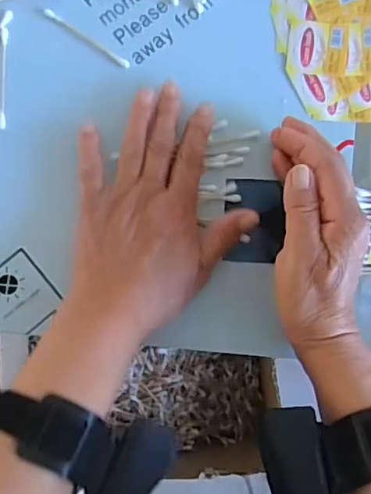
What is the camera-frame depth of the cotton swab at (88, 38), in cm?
39.7
